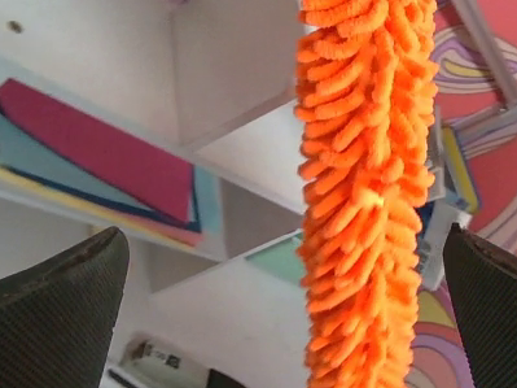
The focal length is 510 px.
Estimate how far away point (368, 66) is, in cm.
22.3
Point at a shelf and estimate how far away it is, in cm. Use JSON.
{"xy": [70, 21], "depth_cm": 31.6}
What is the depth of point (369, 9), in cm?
21.2
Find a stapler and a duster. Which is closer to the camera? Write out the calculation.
Stapler: at (180, 378), depth ≈ 54.1 cm
Duster: at (368, 164), depth ≈ 23.4 cm
Compare the depths: 23.4 < 54.1
Answer: duster
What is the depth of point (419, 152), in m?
0.240
